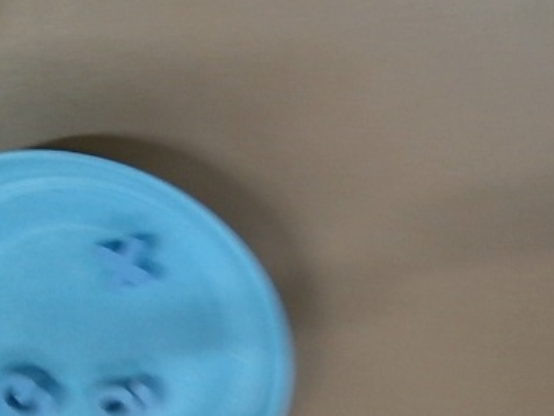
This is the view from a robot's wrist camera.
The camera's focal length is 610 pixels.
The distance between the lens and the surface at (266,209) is 11.2 inches.
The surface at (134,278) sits 11.5 inches from the camera.
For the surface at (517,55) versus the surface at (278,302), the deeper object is the surface at (278,302).
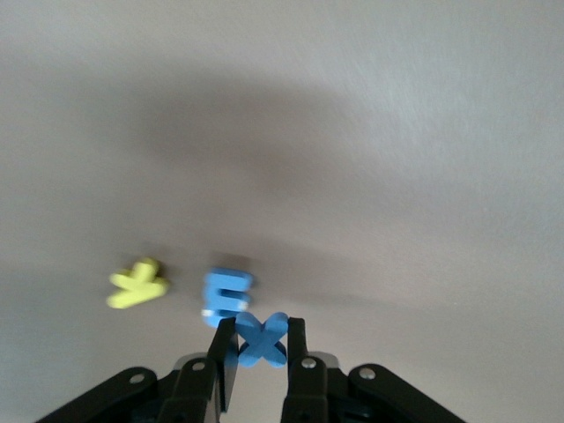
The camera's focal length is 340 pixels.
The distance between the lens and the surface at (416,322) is 8.0 inches.
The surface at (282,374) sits 8.6 inches from the camera.
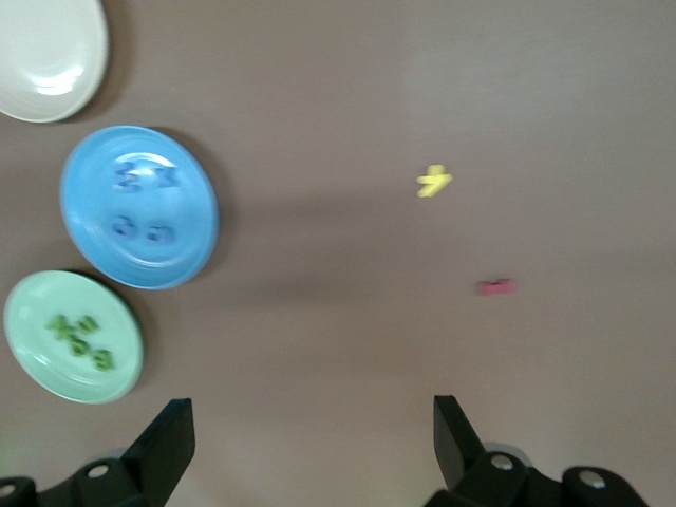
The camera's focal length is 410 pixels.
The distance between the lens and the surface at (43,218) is 21.3 inches.
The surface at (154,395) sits 23.5 inches from the camera.
